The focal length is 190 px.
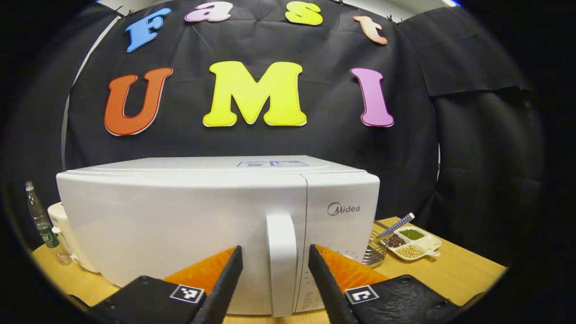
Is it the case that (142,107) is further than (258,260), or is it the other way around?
(142,107)

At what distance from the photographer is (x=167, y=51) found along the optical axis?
476mm

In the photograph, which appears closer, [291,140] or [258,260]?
[258,260]

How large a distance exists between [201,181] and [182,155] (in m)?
0.473

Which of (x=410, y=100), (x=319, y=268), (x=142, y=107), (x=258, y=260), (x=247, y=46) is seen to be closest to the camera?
(x=319, y=268)

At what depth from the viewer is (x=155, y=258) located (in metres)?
0.117

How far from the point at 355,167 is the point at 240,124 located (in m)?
0.431

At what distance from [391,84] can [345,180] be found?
0.781 metres

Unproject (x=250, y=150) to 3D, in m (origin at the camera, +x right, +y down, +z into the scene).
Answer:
(-0.118, -0.043, 0.568)

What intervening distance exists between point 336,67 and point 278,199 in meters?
0.707

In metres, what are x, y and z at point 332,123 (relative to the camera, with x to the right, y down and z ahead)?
(0.158, -0.155, 0.615)

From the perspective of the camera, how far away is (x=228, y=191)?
0.128 m

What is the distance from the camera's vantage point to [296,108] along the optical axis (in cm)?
59.6

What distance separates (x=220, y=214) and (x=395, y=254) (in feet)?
1.357

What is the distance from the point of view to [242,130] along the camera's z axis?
0.562 metres

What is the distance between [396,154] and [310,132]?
0.392 m

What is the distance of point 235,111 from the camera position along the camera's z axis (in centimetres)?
55.7

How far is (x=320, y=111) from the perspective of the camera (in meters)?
0.610

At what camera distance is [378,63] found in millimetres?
641

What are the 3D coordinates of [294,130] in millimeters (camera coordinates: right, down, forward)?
(22, -120, 595)

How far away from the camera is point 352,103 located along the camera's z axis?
61.9 centimetres

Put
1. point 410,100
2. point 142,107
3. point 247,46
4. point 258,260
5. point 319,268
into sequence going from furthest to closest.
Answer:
point 410,100 > point 247,46 > point 142,107 > point 258,260 > point 319,268
